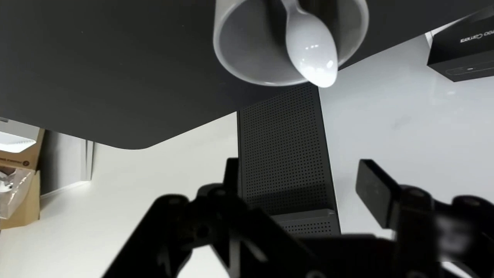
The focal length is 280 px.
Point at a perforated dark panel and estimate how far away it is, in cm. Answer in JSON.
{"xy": [285, 150], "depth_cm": 88.3}
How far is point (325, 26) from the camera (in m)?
0.173
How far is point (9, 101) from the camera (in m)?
0.444
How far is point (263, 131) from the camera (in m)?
0.946
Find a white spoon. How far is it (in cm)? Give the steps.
Location: (311, 46)
Endpoints: (286, 47), (332, 38)
Apparent size = sqrt((332 - 286)^2 + (47 - 38)^2) = 47 px
True size: about 2.6 cm
Depth = focal length * true size / apparent size = 280 * 2.6 / 47 = 15.5 cm
